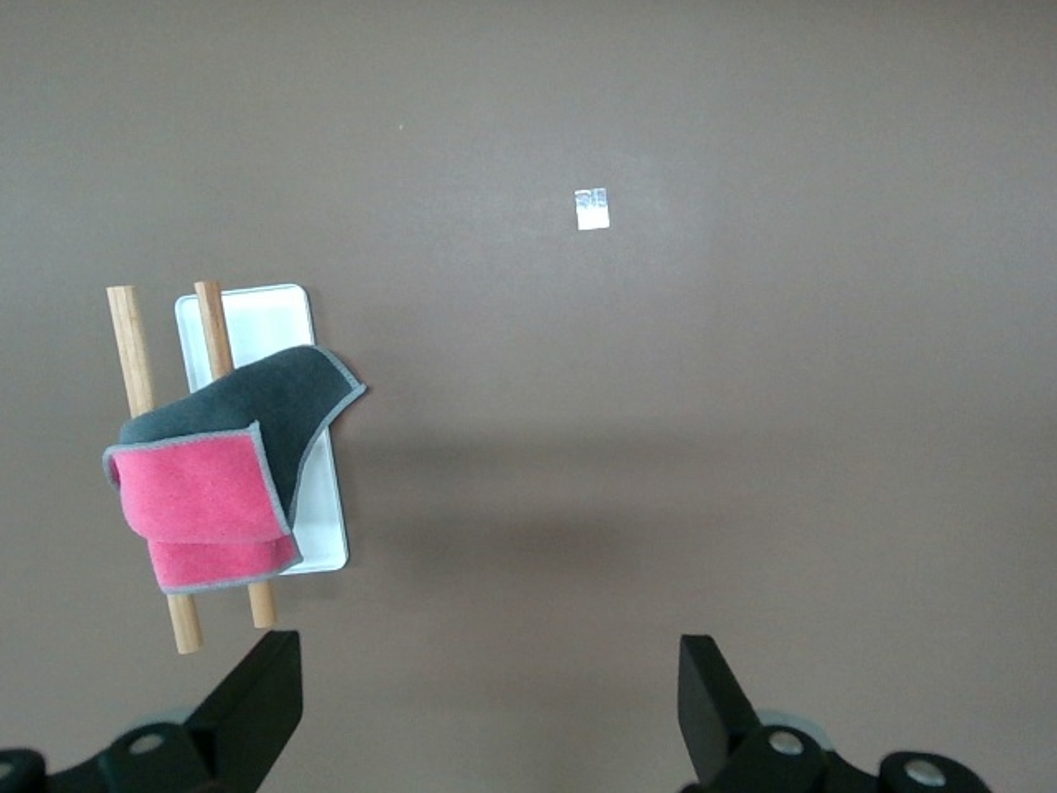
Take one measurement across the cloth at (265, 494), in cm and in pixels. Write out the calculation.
Actual size: about 14.1 cm
Opposite edges: (213, 384), (298, 561)
Apparent size = sqrt((298 - 213)^2 + (561 - 384)^2) = 196 px
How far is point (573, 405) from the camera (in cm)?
52.3
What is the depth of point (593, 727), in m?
0.566
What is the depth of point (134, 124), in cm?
49.4
